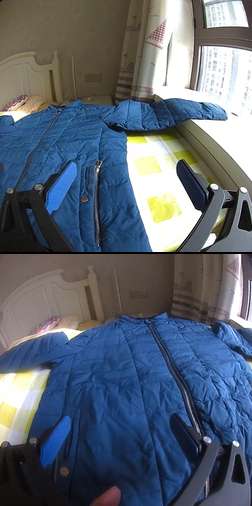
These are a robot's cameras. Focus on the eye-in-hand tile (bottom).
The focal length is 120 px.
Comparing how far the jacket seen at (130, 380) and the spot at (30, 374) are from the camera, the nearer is the jacket seen at (130, 380).
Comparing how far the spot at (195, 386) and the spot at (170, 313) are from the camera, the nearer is the spot at (195, 386).
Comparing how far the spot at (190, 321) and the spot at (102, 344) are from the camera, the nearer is the spot at (102, 344).
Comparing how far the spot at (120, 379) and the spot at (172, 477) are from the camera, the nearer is the spot at (172, 477).
